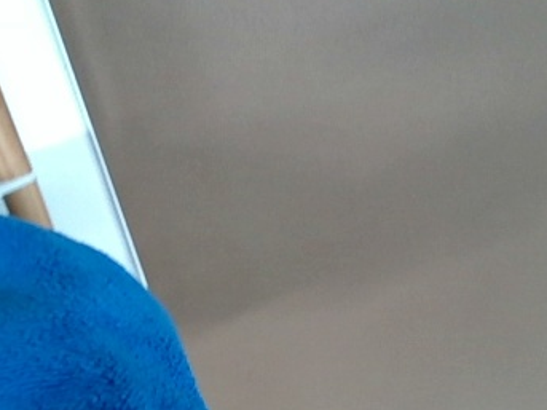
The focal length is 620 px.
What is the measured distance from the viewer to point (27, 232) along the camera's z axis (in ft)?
0.48

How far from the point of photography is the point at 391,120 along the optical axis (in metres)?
0.38

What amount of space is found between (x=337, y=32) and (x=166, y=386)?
27.1 centimetres

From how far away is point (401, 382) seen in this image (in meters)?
0.43

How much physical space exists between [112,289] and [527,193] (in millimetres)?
348

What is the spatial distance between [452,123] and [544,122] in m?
0.07

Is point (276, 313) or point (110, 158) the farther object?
point (276, 313)

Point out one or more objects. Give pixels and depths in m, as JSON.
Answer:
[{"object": "cloth", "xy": [21, 359], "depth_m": 0.127}]

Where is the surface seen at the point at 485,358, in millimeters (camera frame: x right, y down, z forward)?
(151, 110, 446)

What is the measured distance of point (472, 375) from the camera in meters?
0.45

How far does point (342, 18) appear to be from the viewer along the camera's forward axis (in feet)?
1.18

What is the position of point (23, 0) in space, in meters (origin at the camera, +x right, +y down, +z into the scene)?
(-0.125, -0.101, 0.304)

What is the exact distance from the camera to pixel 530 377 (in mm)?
462

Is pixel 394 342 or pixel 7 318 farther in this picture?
pixel 394 342

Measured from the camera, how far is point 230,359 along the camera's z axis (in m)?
0.39

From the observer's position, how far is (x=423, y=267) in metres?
0.41

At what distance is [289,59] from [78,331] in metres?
0.26

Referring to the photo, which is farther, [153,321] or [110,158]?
[110,158]
